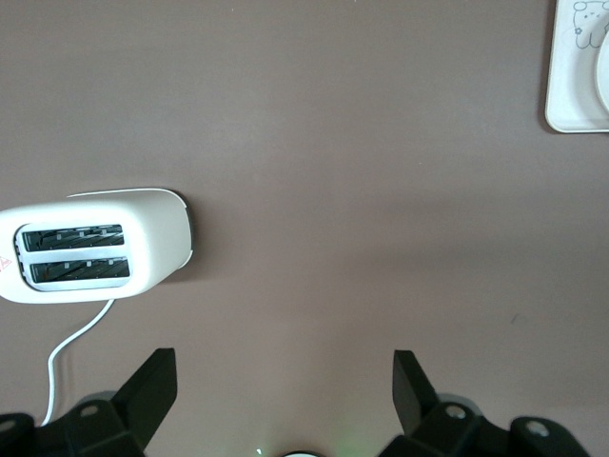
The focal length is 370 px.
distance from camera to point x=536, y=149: 575 mm
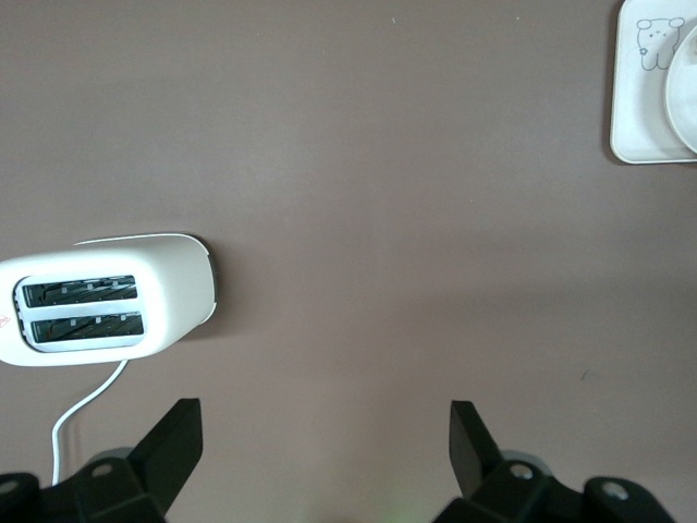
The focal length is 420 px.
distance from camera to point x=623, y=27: 550 mm
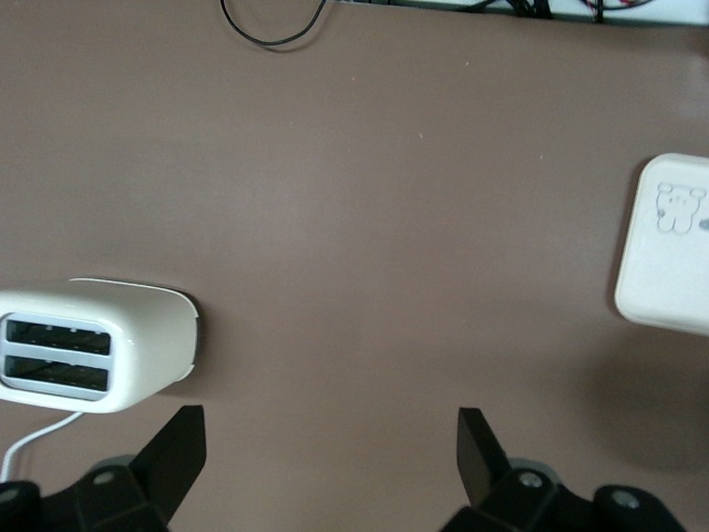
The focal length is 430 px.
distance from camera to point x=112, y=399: 482 mm
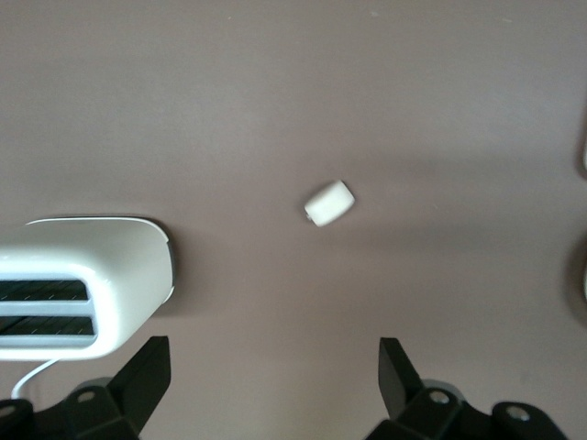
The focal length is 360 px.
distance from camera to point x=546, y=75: 449 mm
